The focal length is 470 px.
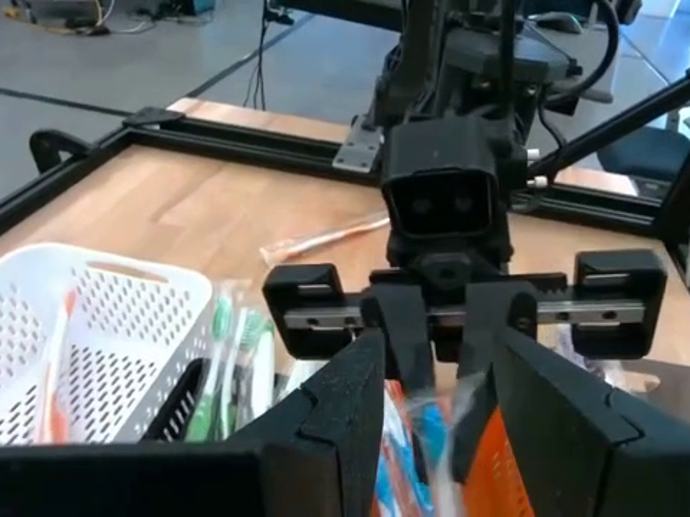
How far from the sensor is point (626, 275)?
18.5 cm

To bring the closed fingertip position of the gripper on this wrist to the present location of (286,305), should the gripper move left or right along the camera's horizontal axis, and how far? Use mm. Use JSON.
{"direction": "left", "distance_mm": 51}

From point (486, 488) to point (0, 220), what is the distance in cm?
51.0

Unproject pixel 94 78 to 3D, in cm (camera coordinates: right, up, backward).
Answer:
(-161.9, 117.4, -320.2)

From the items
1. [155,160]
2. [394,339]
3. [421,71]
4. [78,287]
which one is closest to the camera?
[394,339]

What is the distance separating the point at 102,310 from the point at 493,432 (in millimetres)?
303

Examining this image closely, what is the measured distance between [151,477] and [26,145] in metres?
2.90

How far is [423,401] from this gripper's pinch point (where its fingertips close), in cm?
7.5

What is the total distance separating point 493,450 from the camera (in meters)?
0.31

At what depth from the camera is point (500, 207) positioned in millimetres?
214

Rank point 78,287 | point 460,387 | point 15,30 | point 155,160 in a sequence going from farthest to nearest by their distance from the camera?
point 15,30, point 155,160, point 78,287, point 460,387

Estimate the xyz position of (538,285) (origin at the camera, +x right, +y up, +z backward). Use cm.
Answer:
(9.0, -1.2, -20.7)

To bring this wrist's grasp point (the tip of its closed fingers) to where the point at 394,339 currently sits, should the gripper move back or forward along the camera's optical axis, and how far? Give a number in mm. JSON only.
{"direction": "forward", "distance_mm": 88}

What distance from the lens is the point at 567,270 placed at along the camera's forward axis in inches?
19.54

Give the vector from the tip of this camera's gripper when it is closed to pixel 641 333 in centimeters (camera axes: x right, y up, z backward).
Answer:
(11.4, -1.4, -9.1)

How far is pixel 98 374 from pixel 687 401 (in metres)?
0.42

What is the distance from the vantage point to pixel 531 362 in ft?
0.27

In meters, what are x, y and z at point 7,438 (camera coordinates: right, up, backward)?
(-0.217, -0.117, -0.322)

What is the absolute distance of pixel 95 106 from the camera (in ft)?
9.32

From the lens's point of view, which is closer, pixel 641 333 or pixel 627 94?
pixel 641 333

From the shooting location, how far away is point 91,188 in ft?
1.85

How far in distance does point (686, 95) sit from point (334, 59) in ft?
11.94

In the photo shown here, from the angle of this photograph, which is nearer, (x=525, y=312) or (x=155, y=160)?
(x=525, y=312)

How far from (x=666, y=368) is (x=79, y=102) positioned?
3.28 metres

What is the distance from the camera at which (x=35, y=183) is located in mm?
539

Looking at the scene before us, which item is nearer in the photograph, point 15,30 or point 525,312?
point 525,312

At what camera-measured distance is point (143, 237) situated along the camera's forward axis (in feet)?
1.65
